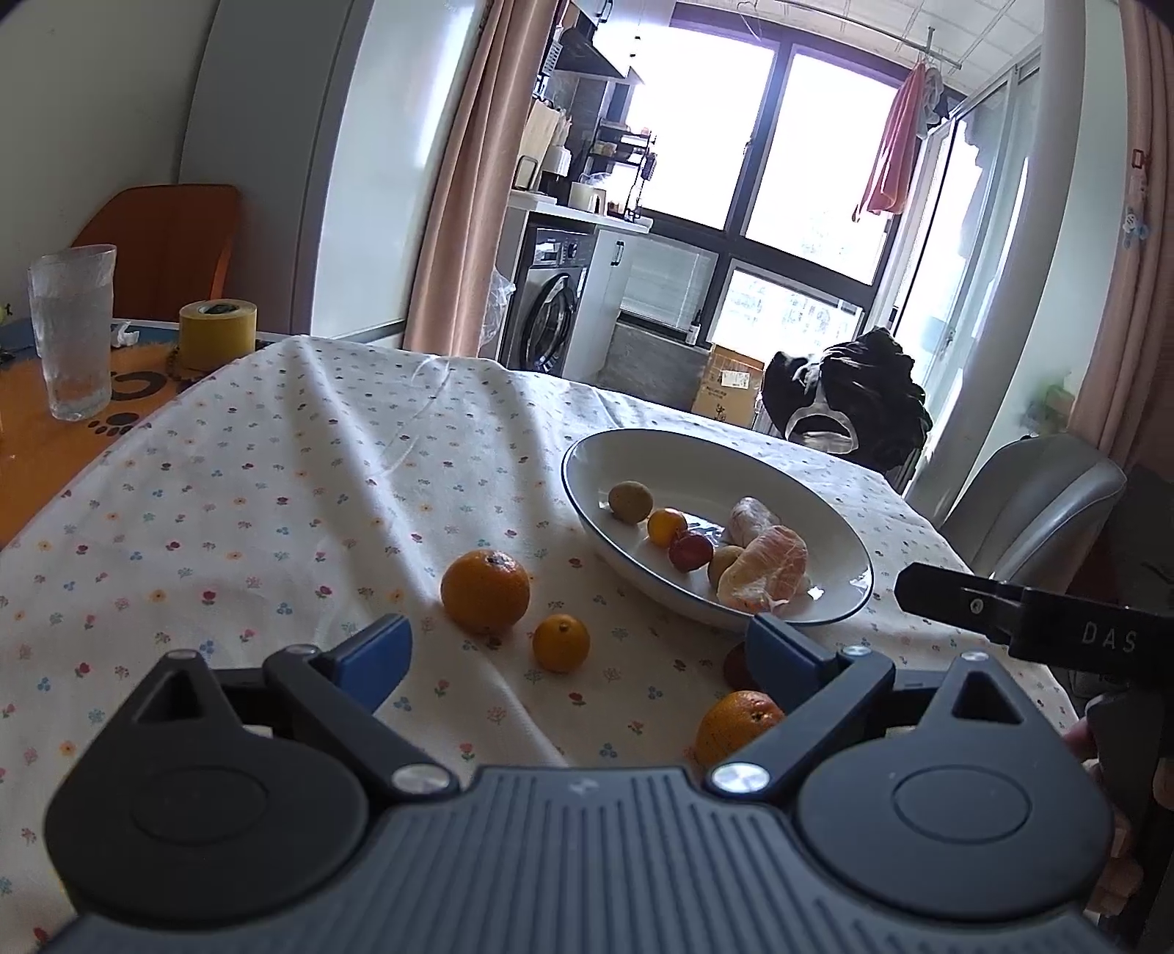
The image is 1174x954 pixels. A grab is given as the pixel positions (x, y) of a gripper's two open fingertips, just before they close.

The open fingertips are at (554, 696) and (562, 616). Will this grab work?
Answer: Yes

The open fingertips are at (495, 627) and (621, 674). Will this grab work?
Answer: No

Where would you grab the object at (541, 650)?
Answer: [[553, 702], [566, 612]]

